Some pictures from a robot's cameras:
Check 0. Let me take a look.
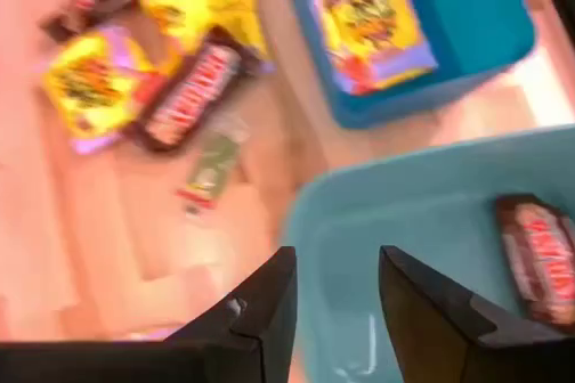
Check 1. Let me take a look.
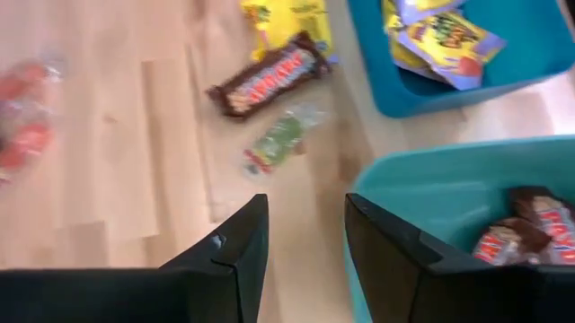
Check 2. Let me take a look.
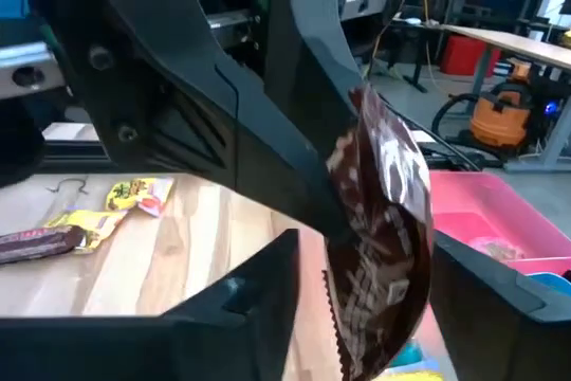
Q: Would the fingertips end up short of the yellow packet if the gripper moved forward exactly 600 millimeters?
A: no
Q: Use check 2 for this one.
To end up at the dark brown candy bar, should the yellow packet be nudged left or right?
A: left
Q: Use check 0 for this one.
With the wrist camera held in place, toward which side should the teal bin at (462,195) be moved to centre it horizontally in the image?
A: left
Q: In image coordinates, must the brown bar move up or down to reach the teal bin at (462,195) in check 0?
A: up
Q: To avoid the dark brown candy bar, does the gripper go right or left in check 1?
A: left
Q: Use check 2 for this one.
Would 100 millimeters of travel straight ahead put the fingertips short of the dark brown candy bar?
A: yes
